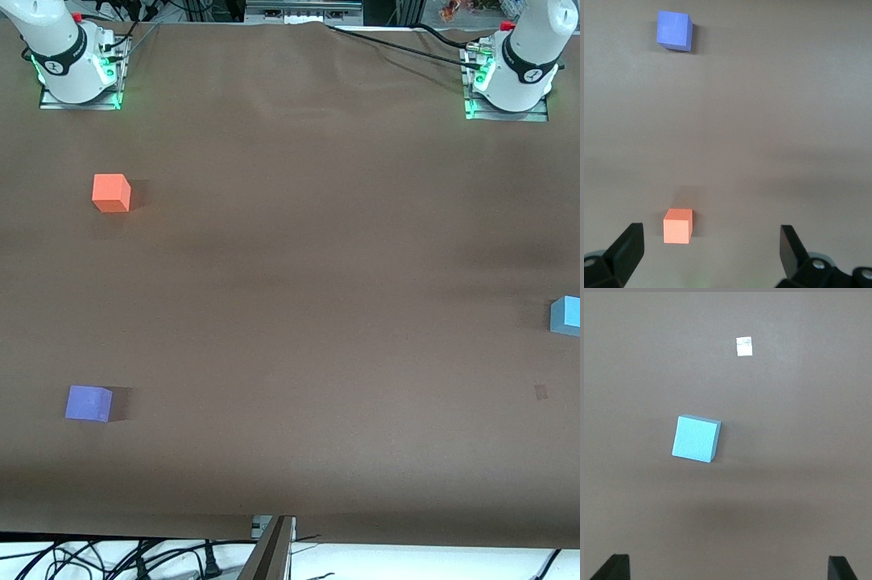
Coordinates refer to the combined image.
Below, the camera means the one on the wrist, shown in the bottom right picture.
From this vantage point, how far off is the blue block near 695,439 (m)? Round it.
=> About 0.51 meters from the camera.
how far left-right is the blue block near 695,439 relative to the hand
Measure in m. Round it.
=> 0.08 meters left to line up with the blue block near 695,439.
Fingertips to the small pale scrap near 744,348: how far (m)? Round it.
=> The small pale scrap near 744,348 is 0.44 meters away.
